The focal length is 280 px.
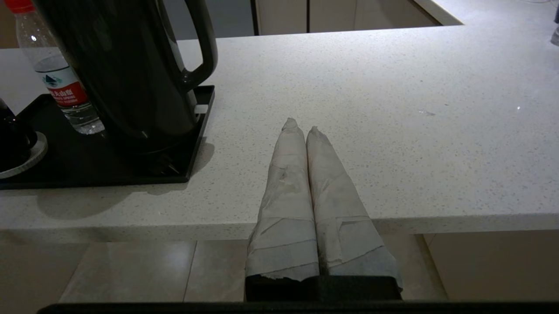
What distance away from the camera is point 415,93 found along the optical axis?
49.2 centimetres

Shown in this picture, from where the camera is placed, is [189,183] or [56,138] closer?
[189,183]

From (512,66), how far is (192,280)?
1.191 metres

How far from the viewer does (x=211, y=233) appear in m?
0.333

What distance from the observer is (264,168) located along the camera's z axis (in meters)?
0.382

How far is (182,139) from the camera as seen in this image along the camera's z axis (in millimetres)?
414

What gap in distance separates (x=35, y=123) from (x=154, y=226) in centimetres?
36.3

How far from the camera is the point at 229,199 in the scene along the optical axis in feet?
1.145

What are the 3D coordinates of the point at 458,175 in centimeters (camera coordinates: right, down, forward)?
(22.4, 1.9, 35.7)

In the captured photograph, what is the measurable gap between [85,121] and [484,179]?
0.588 metres

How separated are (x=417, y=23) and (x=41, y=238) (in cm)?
136.1

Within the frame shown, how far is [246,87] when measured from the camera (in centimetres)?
53.7

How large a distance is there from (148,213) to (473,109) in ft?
1.664

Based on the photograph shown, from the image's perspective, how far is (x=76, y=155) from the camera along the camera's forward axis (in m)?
0.429

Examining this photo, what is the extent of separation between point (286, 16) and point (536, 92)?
1653 mm

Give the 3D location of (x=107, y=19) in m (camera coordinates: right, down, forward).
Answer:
(-0.182, -0.145, 0.286)

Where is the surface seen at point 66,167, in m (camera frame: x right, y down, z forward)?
(-0.321, 0.011, 0.410)

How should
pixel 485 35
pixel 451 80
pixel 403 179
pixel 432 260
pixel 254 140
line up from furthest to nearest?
1. pixel 432 260
2. pixel 485 35
3. pixel 451 80
4. pixel 254 140
5. pixel 403 179

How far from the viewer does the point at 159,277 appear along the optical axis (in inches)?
44.38

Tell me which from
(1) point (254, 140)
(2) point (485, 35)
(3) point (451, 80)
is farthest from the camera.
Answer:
(2) point (485, 35)

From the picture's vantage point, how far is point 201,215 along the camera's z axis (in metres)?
0.336
